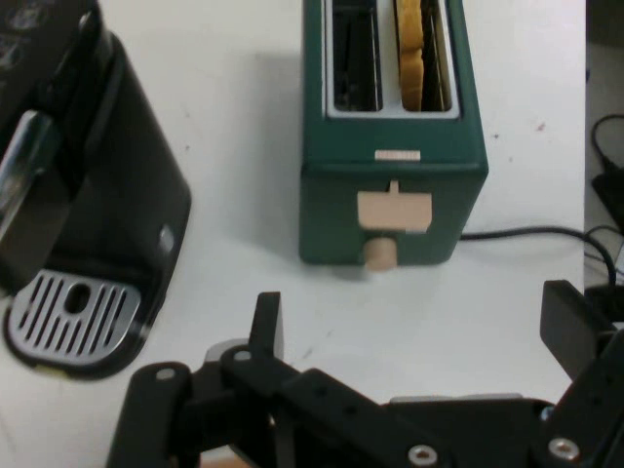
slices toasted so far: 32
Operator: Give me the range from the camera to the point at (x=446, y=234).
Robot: 46.4 cm
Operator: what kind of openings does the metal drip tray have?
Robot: parallel slots and a round hole
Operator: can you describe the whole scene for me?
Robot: a green toaster with a slice of bread in one slot sits on a white table, with a black cable running off to the right. on the left is a black machine with a metal drip tray, probably a coffee maker. the black jaws of a gripper reach in from the bottom of the view.
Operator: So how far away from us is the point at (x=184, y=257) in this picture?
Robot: 52.6 cm
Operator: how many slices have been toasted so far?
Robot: 32 slices
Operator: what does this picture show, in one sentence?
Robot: a gripper's view of a white tabletop with a green toaster holding bread and a black coffee machine beside it.
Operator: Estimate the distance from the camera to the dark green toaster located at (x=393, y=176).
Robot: 39.0 cm
